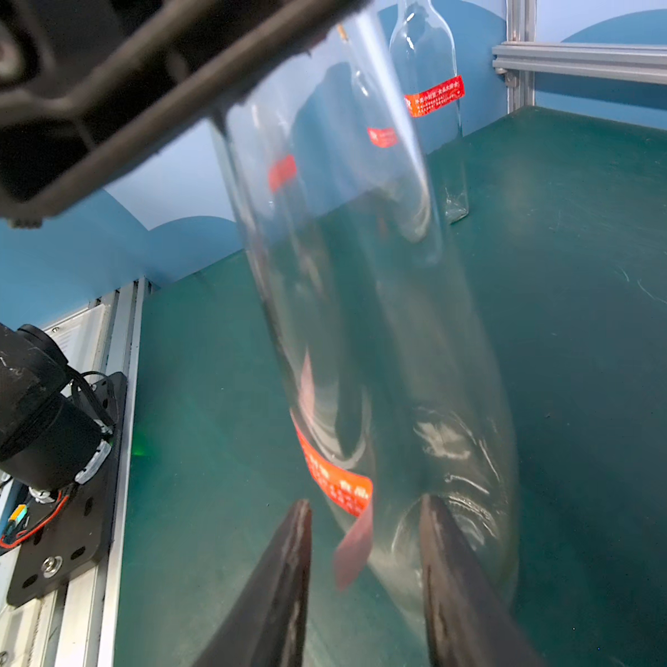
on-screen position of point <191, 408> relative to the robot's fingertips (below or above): above
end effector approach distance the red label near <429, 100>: 37.6 cm
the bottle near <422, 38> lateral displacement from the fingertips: right: 5.9 cm
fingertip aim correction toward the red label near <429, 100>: right: 7.1 cm, up: 9.7 cm
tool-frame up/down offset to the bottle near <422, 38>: up: 14.9 cm
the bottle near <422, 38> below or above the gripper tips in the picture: above
